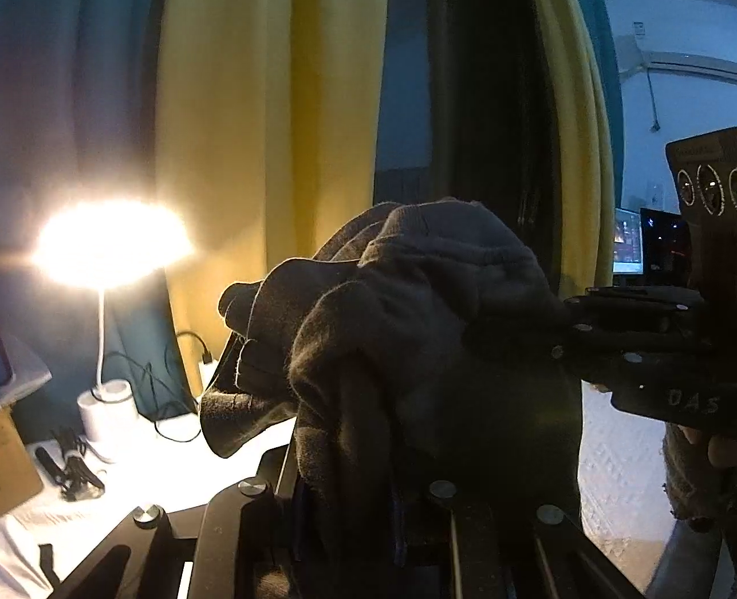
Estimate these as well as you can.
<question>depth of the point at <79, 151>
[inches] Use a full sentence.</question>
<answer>The z-distance from the camera to the point at <79, 151> is 11.0 inches.</answer>
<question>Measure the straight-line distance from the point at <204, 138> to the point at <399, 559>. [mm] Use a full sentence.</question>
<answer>The vector from the point at <204, 138> to the point at <399, 559> has a length of 472 millimeters.</answer>
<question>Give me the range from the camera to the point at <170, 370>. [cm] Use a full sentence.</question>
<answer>The estimated depth of the point at <170, 370> from the camera is 46.2 centimeters.</answer>
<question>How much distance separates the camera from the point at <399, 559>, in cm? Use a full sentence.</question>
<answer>Relative to the camera, the point at <399, 559> sits at a depth of 6.1 centimeters.</answer>
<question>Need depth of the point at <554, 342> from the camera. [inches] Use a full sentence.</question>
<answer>From where the picture was taken, the point at <554, 342> is about 4.8 inches away.</answer>
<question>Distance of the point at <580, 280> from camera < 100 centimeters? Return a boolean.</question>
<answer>True</answer>
